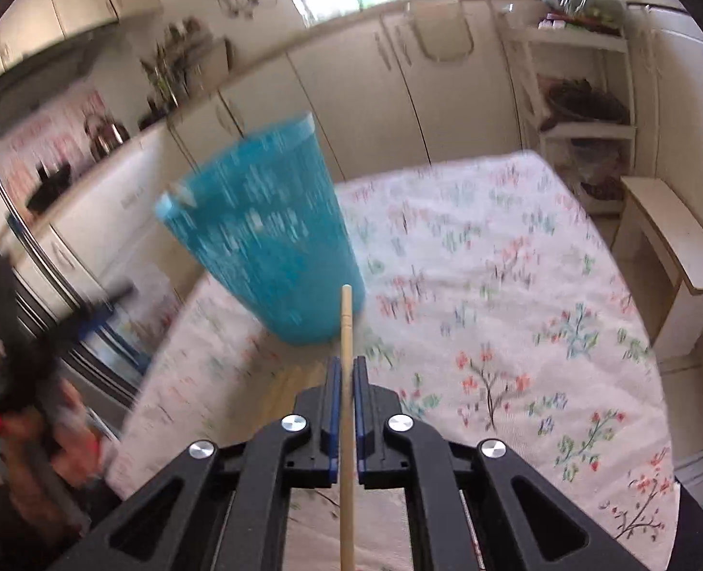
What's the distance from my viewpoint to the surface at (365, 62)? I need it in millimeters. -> 808 mm
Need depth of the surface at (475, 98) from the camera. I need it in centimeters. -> 79.8 cm
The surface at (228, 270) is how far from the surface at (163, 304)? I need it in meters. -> 0.882 m
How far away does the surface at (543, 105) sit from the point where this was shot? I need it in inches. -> 23.3 in
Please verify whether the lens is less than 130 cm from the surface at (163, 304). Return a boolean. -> true
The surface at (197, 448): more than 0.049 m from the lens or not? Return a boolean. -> true
